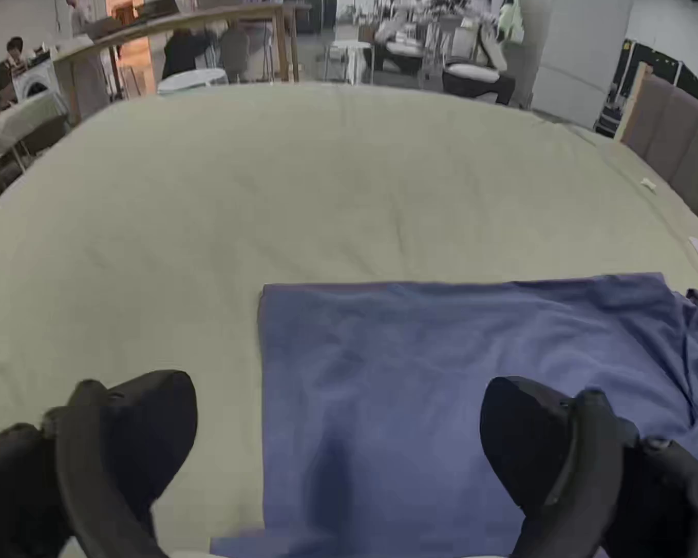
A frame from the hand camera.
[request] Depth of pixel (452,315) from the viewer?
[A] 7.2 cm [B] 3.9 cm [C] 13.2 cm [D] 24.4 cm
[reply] [D] 24.4 cm
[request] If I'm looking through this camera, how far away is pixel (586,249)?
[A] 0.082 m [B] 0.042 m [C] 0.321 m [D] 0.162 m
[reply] [C] 0.321 m
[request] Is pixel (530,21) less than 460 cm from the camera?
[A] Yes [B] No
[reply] [A] Yes
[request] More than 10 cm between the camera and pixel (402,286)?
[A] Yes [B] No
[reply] [A] Yes
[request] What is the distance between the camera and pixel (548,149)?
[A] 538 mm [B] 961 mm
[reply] [A] 538 mm
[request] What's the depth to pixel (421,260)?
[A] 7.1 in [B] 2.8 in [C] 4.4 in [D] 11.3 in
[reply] [D] 11.3 in
